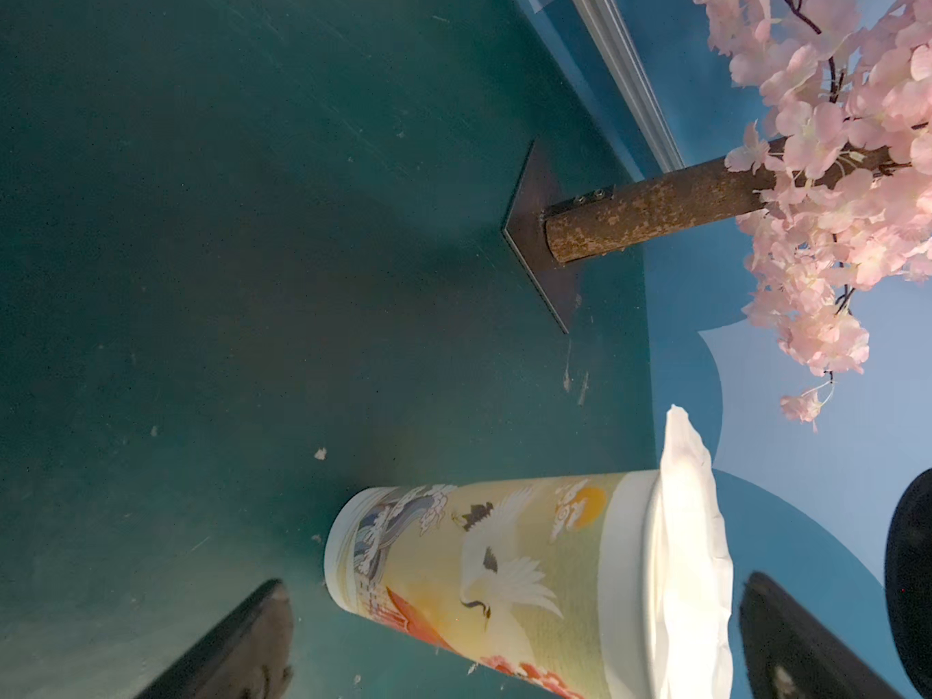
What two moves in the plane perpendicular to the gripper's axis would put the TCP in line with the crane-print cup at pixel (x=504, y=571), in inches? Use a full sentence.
The in-plane displacement from the gripper axis to the crane-print cup at pixel (x=504, y=571) amounts to 0.2 in left and 2.7 in down.
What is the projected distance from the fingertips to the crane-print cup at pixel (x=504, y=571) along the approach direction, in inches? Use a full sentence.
In the gripper's forward direction, the gap from the tips to the crane-print cup at pixel (x=504, y=571) measures 1.9 in.
